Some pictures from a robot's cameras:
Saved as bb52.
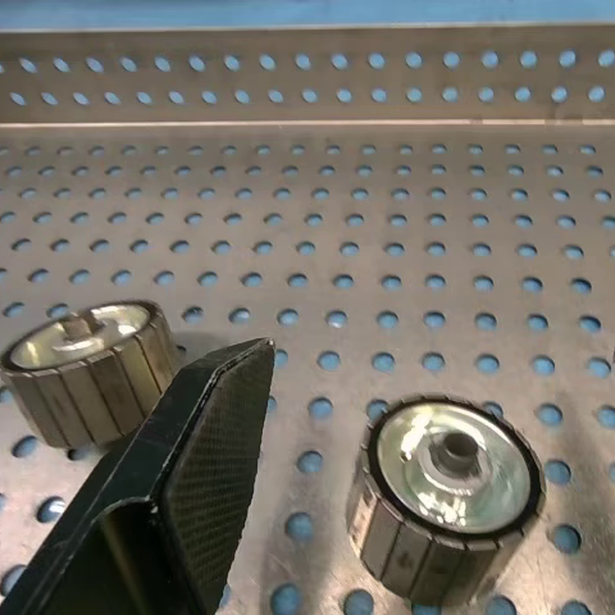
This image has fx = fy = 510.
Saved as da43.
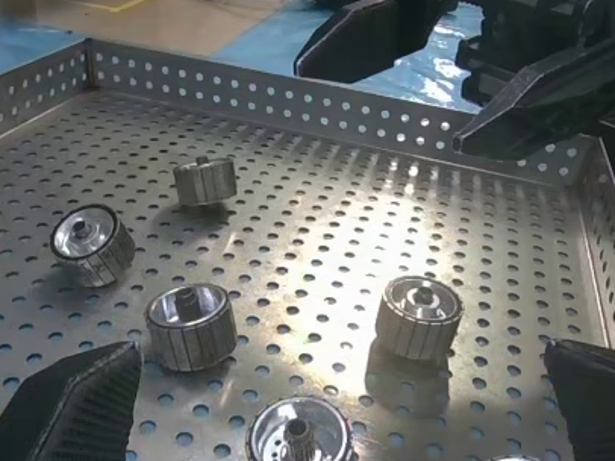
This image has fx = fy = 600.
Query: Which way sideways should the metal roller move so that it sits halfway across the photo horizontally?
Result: right
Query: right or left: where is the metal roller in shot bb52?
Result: right
